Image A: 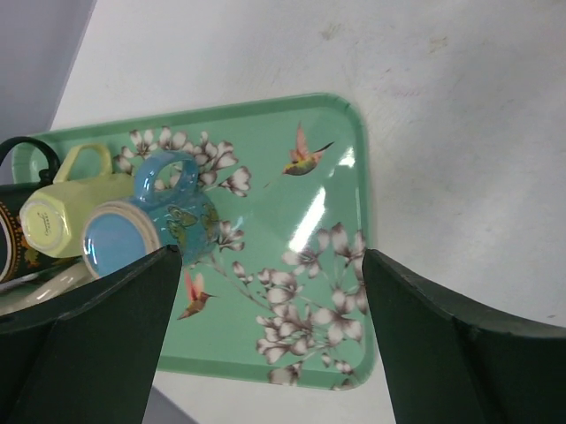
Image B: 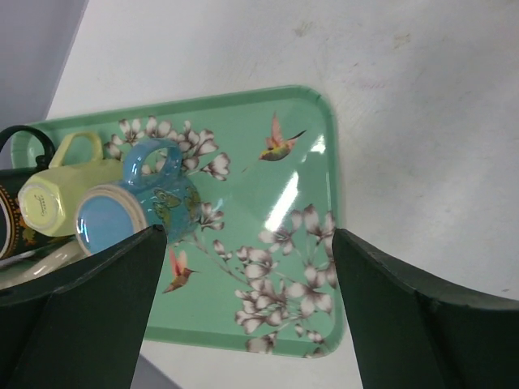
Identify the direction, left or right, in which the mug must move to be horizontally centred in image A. right
